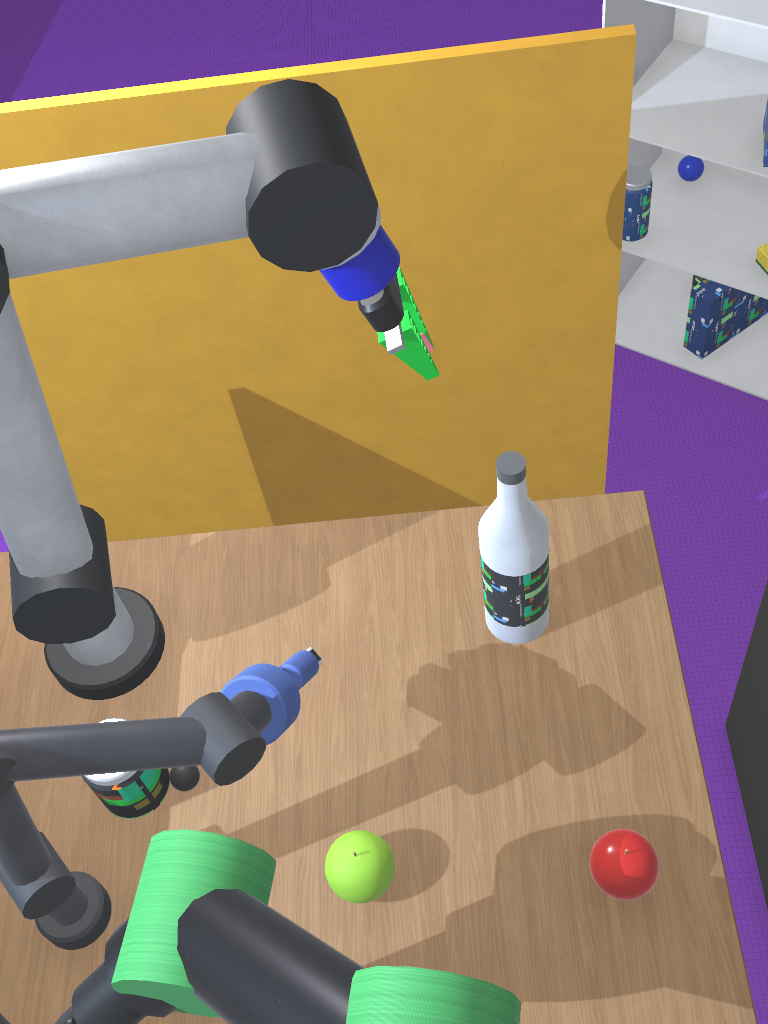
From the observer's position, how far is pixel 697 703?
211.6 cm

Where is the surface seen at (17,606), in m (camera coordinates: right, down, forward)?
(-0.388, 0.100, 1.222)

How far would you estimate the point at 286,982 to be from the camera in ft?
2.559

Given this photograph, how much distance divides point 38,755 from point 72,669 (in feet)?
1.405

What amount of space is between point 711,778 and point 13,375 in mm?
1486

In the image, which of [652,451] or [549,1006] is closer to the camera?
[549,1006]

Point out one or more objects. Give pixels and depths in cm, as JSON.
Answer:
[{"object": "bottle", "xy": [514, 557], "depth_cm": 121.8}]

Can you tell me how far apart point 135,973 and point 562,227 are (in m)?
1.045

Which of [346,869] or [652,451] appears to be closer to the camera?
[346,869]

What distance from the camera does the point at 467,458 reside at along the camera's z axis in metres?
1.891

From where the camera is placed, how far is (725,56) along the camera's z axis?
2300 mm

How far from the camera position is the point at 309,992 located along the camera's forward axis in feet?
2.499

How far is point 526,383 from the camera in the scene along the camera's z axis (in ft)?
5.736

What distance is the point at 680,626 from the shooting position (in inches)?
87.05

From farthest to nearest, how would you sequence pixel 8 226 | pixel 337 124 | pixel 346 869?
pixel 346 869 > pixel 337 124 > pixel 8 226

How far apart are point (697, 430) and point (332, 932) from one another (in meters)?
1.596

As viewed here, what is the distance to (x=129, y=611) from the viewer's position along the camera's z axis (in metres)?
1.416

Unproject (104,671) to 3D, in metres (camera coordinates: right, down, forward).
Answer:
(-0.332, 0.189, 1.370)
